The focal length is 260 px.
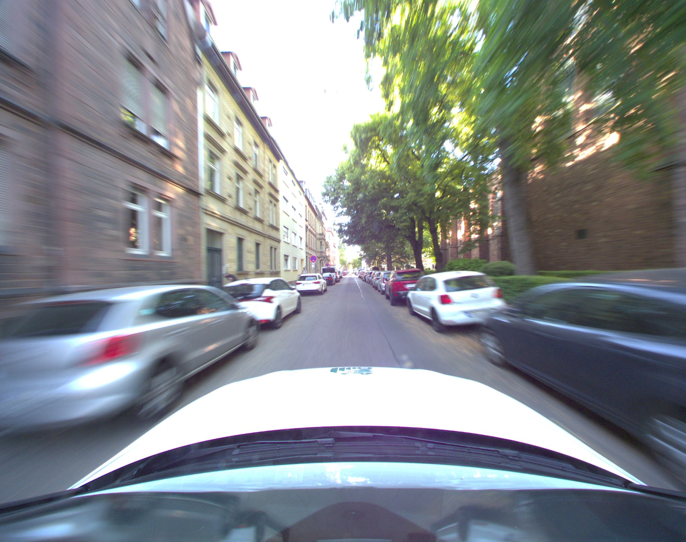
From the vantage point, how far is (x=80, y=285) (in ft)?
19.1

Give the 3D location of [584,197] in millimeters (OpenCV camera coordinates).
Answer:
(13407, -4008, 14557)

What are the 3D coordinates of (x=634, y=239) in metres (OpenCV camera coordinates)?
(13.46, -1.37, 12.04)

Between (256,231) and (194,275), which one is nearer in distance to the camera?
(194,275)

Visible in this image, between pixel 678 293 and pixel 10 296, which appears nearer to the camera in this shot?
pixel 678 293

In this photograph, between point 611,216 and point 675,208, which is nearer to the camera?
point 675,208

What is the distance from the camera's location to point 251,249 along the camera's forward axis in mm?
16447

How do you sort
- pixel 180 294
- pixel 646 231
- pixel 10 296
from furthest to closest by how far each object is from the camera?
pixel 646 231, pixel 10 296, pixel 180 294

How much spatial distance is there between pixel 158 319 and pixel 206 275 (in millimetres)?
9249

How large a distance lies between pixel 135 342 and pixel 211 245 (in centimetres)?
1148

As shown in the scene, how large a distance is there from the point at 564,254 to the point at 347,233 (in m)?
19.5

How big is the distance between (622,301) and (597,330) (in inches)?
13.3

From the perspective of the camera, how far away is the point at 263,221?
18.4 metres

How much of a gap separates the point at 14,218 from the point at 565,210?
74.6ft

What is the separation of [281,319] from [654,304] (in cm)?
711

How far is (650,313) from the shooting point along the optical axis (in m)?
2.04

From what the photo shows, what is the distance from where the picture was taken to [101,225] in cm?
638

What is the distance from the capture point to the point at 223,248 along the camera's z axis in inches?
515

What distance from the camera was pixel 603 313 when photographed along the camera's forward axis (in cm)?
239

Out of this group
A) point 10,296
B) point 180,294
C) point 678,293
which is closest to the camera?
point 678,293

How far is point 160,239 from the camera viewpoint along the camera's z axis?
9.09 m

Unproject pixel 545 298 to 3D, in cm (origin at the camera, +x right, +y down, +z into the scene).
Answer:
(242, 36, 315)

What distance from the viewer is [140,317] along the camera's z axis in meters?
2.81
